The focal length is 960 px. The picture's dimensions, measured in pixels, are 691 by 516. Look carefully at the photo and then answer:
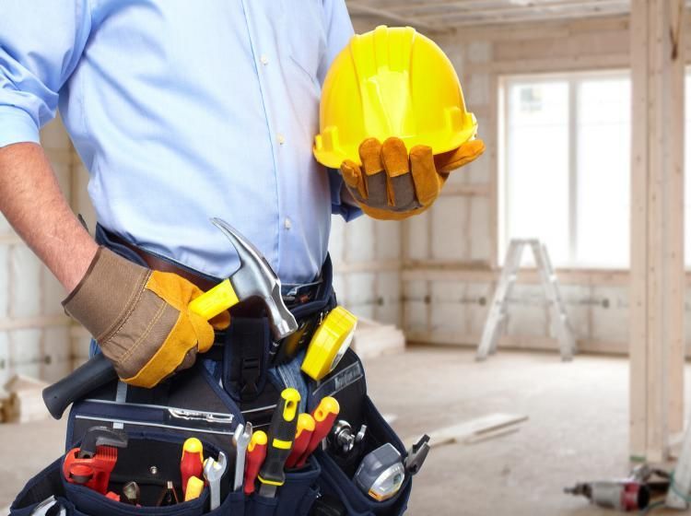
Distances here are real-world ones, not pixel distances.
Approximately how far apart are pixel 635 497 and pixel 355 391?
3.23m

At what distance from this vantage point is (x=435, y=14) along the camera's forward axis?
30.2 feet

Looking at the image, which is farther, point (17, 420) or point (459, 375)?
point (459, 375)

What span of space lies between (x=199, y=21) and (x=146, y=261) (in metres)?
0.34

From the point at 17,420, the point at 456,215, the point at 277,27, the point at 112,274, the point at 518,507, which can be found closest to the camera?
the point at 112,274

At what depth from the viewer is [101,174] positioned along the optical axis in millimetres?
1346

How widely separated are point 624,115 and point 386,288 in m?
3.03

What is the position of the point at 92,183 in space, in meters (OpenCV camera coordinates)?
(-0.36, -0.11, 1.37)

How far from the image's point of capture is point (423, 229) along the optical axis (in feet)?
34.1

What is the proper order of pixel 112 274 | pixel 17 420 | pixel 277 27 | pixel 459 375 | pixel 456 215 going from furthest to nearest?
pixel 456 215, pixel 459 375, pixel 17 420, pixel 277 27, pixel 112 274

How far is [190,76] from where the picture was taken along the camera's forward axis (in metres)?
1.33

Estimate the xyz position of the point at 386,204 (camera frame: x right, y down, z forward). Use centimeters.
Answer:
(6, -8, 146)

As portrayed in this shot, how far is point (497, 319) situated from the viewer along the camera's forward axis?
9.30 m

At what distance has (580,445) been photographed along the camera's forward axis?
18.5 feet

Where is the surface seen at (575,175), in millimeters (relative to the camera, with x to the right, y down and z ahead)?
(2281, -818, 9523)

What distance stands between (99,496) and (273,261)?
1.35ft

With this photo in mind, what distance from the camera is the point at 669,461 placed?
525 cm

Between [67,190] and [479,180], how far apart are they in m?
4.39

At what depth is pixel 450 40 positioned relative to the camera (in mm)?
10055

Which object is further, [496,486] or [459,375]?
[459,375]

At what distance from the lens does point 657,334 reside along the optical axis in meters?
5.13

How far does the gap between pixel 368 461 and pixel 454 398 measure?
579 centimetres

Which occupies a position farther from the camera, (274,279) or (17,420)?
(17,420)
